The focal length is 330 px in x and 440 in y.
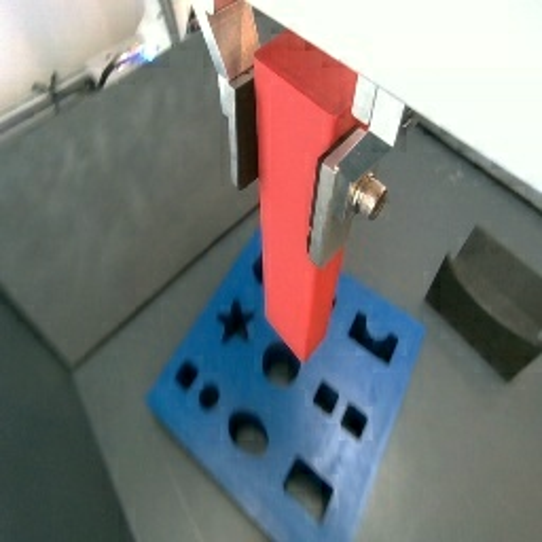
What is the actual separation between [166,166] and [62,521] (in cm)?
32.8

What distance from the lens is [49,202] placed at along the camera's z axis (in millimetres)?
400

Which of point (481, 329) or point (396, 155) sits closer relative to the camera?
point (481, 329)

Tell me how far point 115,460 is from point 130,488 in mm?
31

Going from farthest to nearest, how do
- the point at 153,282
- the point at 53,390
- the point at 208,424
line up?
1. the point at 153,282
2. the point at 53,390
3. the point at 208,424

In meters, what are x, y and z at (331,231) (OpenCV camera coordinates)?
(0.026, -0.012, 0.129)

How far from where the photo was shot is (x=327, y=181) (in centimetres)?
11.2

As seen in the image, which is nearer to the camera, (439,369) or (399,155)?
(439,369)

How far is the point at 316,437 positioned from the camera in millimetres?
332

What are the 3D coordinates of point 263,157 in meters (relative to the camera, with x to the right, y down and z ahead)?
(0.000, -0.040, 0.152)

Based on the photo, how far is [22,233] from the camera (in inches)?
15.35

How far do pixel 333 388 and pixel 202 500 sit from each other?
0.555 ft

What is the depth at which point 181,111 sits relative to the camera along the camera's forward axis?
0.46 metres

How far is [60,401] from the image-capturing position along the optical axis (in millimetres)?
375

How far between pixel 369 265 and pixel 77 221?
1.297ft

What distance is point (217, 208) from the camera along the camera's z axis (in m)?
0.50

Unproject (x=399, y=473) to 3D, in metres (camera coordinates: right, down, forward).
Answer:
(0.147, 0.164, 0.360)

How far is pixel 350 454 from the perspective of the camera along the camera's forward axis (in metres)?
0.32

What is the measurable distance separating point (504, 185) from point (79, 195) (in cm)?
63.0

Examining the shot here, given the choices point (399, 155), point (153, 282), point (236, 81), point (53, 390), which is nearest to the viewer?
point (236, 81)

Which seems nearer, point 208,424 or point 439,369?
point 208,424

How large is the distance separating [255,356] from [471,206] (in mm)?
395

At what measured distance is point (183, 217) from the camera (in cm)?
47.8
